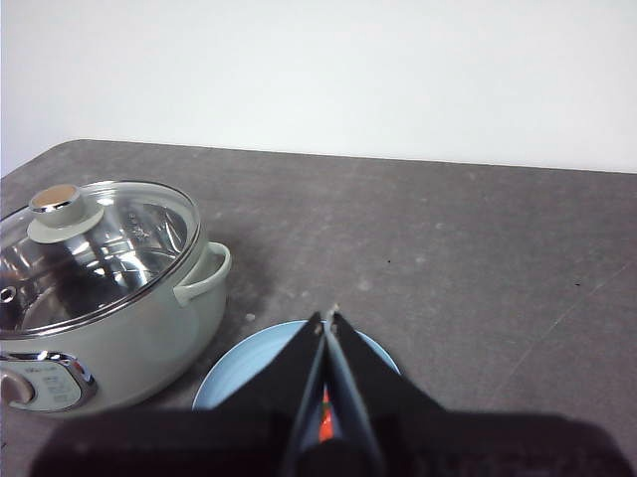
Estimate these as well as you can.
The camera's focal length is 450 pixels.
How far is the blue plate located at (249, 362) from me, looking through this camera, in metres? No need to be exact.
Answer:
0.47 metres.
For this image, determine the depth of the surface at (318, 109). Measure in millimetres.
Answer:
813 millimetres.
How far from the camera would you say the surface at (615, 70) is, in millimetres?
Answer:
646 millimetres.
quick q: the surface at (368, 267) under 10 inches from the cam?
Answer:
No.
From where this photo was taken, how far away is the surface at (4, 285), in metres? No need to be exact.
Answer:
0.46 metres.
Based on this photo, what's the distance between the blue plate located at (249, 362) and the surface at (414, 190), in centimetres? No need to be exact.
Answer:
40 centimetres.
